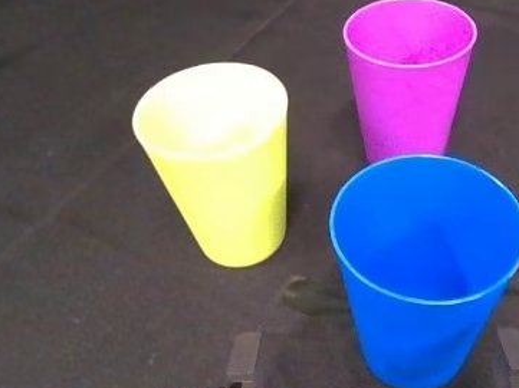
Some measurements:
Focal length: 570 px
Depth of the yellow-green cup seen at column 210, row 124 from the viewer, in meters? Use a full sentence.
From the viewpoint of this photo, the yellow-green cup seen at column 210, row 124 is 0.267 meters away.
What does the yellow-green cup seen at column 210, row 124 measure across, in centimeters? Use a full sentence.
Measured across, the yellow-green cup seen at column 210, row 124 comes to 5.3 centimeters.
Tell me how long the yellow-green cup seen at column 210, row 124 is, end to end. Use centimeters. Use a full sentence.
Judging from the image, the yellow-green cup seen at column 210, row 124 is about 9.0 centimeters long.
